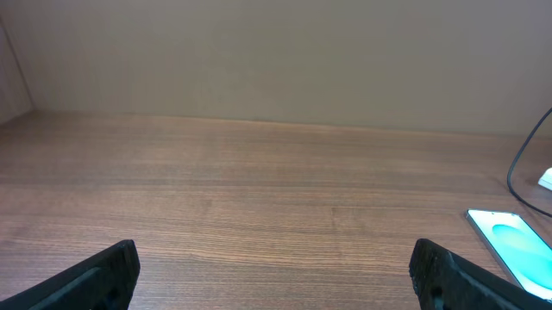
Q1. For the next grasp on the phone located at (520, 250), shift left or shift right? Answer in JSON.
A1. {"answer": "right"}

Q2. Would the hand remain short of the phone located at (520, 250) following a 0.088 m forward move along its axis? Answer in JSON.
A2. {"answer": true}

